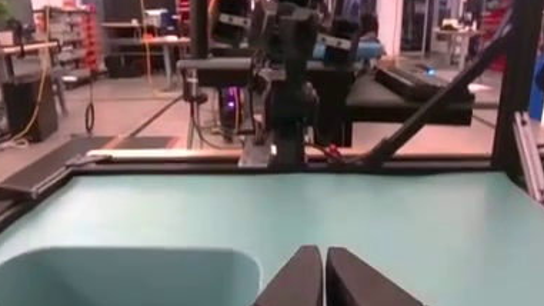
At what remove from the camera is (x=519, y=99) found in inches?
29.33

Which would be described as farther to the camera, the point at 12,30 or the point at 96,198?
the point at 12,30

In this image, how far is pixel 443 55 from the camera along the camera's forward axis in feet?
14.267

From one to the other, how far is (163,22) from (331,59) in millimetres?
3997

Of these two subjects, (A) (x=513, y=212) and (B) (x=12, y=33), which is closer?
(A) (x=513, y=212)

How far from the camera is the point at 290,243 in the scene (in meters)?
0.627

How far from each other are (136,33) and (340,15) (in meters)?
4.205

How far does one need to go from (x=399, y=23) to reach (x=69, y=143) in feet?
9.933

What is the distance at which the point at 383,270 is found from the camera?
0.547 m

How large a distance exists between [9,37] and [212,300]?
4.617 m

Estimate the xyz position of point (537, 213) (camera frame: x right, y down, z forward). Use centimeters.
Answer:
(39.6, 9.0, 67.1)

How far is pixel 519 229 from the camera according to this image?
62.5cm

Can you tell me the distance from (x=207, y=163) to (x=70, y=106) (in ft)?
12.769

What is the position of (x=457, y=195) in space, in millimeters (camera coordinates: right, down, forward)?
(305, 69, 746)

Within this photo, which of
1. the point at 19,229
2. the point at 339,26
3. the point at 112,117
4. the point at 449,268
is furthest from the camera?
the point at 112,117

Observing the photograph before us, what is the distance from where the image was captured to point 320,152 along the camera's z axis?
3.048 feet

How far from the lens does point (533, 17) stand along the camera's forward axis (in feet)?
2.245

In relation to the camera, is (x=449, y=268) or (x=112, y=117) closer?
(x=449, y=268)

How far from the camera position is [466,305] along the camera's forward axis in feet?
1.530

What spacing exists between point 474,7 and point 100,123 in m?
3.365

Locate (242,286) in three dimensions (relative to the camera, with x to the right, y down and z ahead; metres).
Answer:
(-0.026, 0.115, 0.392)

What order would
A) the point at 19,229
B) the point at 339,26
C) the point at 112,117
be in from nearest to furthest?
the point at 19,229
the point at 339,26
the point at 112,117

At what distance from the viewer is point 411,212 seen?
69.6 centimetres
